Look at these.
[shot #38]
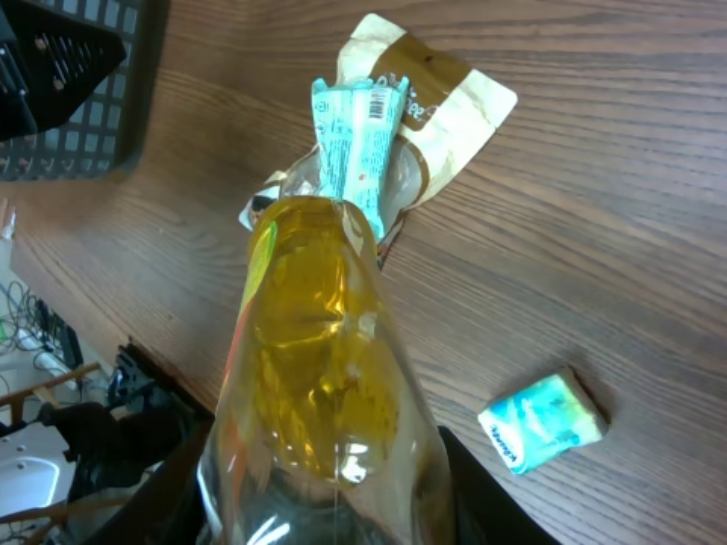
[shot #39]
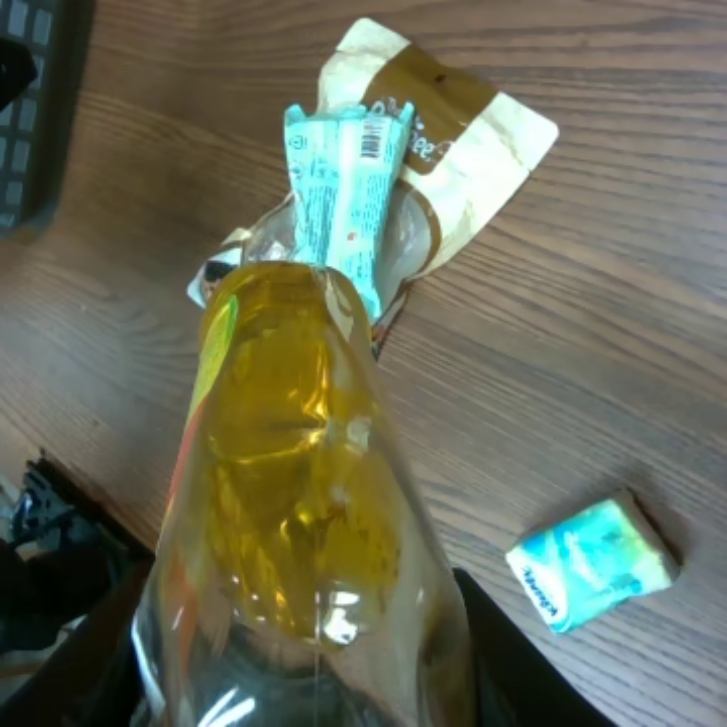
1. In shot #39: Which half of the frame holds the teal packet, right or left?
Right.
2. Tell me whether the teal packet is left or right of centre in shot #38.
Right.
